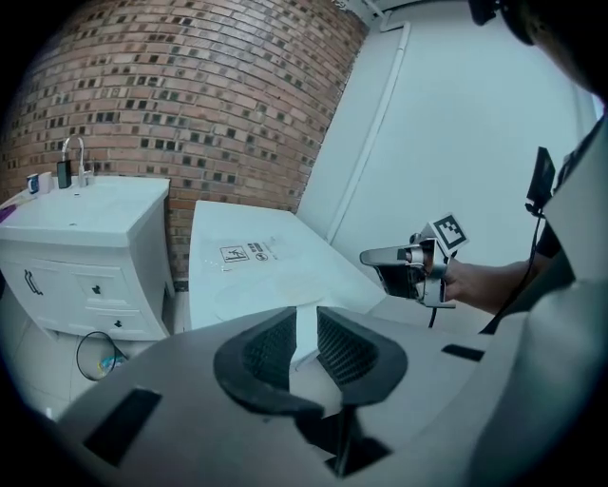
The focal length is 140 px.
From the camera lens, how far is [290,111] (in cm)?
66.9

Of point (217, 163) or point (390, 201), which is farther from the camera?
point (217, 163)

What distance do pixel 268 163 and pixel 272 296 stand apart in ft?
2.516

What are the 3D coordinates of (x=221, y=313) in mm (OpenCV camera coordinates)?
(-155, 139, 232)

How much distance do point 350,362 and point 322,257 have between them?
20.44 inches

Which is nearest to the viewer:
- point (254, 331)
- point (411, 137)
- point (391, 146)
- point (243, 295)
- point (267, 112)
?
point (254, 331)

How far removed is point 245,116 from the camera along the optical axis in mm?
579

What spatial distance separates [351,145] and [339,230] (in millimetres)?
490

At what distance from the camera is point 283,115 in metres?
0.666

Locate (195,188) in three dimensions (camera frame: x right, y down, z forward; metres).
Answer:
(-0.588, -0.274, 0.645)

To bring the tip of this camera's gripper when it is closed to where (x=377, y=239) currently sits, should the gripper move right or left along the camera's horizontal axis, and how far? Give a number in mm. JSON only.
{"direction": "right", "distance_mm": 320}

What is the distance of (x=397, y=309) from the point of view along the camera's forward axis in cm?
51.1

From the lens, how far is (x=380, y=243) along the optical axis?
23.29 inches

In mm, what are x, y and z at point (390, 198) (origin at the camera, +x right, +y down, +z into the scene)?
(374, -178, 555)

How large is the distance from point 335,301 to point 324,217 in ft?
1.853

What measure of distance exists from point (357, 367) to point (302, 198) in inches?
41.04

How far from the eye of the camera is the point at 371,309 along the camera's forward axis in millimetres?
399

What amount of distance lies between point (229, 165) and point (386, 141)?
80.9 centimetres

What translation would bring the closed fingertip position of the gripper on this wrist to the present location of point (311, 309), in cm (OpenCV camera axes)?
(0.8, 11.3, 21.1)

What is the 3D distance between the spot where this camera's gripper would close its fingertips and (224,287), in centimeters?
26.0

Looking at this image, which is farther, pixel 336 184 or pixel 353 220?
pixel 336 184

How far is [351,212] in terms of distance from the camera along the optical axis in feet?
2.331

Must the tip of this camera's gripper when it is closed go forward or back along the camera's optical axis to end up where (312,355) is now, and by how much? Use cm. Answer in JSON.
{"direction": "forward", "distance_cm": 12.4}

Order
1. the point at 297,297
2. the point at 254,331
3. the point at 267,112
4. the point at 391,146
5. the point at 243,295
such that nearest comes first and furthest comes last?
the point at 254,331 → the point at 243,295 → the point at 297,297 → the point at 391,146 → the point at 267,112

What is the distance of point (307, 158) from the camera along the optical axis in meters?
0.895

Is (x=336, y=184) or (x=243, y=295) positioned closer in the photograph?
(x=243, y=295)

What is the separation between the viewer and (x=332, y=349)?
0.283 ft
